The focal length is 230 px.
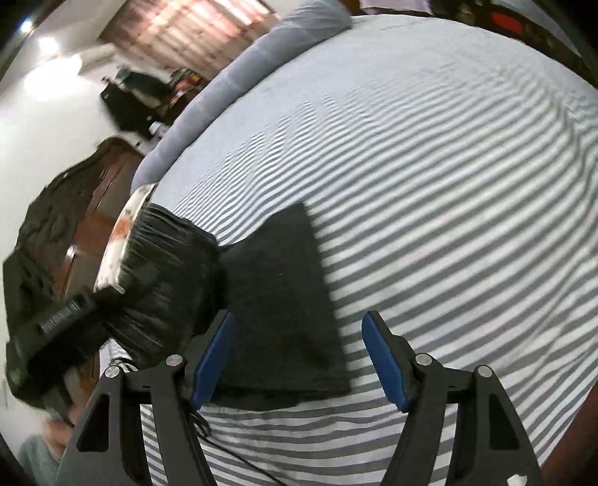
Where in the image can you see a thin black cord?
(209, 440)

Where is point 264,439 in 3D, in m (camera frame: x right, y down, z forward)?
(-0.034, 0.192, 0.179)

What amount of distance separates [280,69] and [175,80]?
8.770ft

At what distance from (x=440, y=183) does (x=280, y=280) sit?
7.62 inches

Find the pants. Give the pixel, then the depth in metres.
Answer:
(284, 298), 0.234 metres

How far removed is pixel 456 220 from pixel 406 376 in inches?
6.10

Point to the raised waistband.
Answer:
(168, 277)

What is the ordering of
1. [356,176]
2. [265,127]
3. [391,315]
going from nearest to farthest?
[391,315]
[356,176]
[265,127]

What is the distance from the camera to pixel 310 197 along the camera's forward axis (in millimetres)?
276

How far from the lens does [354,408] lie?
0.490ft

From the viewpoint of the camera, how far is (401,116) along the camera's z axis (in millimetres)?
244

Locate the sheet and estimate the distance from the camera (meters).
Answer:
(448,224), 0.164 meters

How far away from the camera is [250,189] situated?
0.37 m

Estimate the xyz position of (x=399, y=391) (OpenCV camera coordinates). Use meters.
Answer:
(0.034, 0.046, 0.061)

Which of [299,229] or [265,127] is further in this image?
[265,127]

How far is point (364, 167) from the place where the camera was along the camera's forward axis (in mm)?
244

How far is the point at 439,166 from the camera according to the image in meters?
0.19

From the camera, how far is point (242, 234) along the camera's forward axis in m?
0.33

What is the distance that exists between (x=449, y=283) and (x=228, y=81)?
1.07 meters

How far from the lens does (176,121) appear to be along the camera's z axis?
91.9cm

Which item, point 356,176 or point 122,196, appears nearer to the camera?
point 356,176
